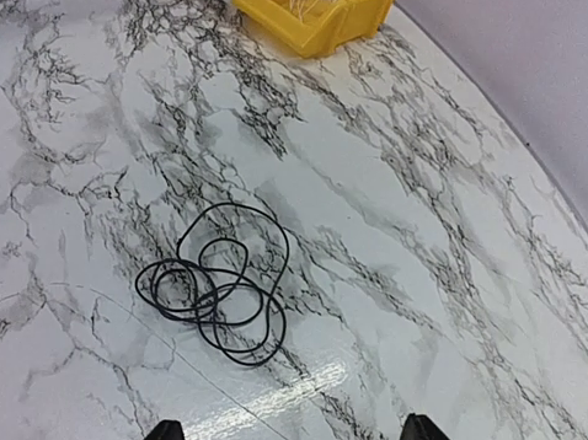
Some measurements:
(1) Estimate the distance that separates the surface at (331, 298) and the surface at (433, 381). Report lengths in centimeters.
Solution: 10.1
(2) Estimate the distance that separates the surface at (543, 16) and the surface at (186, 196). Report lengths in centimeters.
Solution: 46.6
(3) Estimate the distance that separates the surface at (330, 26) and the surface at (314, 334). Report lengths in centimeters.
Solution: 31.8
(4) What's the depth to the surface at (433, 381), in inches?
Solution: 11.4
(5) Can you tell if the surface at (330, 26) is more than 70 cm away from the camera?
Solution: no
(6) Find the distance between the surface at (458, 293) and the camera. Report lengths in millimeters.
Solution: 338
